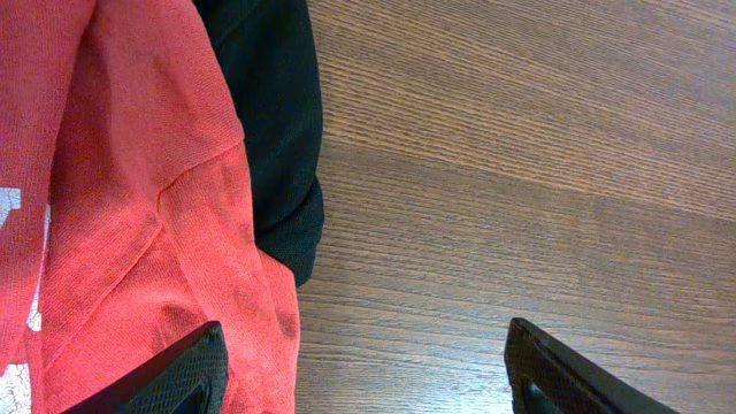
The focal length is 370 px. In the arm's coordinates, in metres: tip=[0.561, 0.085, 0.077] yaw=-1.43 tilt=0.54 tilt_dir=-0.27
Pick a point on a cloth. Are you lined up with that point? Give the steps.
Cloth: pixel (123, 153)
Where the gripper would land: (325, 284)
Error right in the image ≈ -0.073 m
Error up in the image ≈ 0.052 m
Image right, in the arm's axes = (cos(yaw), sin(yaw)) = (cos(-1.43), sin(-1.43)) = (0.140, -0.990)
Image up, in the arm's axes = (-sin(yaw), cos(yaw)) = (0.990, 0.140)
Move = error right × image right + error up × image up = -0.073 × (0.140, -0.990) + 0.052 × (0.990, 0.140) = (0.041, 0.080) m
Goal = tip + move = (0.561, 0.085) + (0.041, 0.080) = (0.602, 0.165) m
Length of the move = √(0.041² + 0.080²) = 0.090 m
Lined up (within 0.02 m)? 0.090 ≥ 0.02, so no
